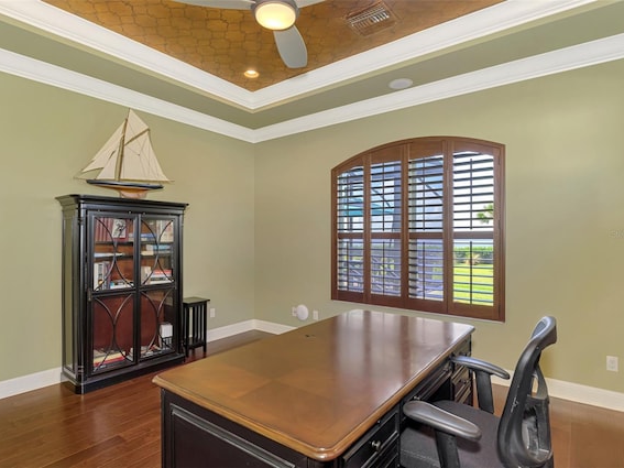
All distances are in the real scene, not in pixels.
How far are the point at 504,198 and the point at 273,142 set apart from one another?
3.00 metres

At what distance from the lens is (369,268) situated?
160 inches

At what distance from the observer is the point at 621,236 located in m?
2.82

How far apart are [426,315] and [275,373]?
259cm

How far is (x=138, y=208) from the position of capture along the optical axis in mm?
3297

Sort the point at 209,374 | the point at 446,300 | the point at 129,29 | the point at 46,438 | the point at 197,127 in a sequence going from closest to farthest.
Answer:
the point at 209,374 → the point at 46,438 → the point at 129,29 → the point at 446,300 → the point at 197,127

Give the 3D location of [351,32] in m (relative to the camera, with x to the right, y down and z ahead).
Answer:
(0.33, -1.71, 3.00)

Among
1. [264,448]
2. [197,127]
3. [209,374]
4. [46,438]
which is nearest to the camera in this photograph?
[264,448]

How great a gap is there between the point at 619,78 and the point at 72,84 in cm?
466

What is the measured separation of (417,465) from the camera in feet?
4.49

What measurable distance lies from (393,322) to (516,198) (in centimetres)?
180

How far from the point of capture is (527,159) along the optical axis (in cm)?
319

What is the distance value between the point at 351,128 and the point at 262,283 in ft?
7.99

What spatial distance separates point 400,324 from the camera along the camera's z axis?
2296 mm

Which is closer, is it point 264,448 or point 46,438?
point 264,448

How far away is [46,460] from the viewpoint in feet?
6.71

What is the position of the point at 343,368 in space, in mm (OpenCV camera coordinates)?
(135, 579, 1525)

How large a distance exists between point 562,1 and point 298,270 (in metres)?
3.57

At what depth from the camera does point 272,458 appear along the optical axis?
1054mm

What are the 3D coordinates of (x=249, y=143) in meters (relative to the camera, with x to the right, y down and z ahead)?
(-0.92, -1.31, 5.09)

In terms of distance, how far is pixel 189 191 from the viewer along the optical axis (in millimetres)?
4267

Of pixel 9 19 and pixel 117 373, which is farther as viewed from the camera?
pixel 117 373

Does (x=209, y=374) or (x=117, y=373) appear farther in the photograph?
(x=117, y=373)
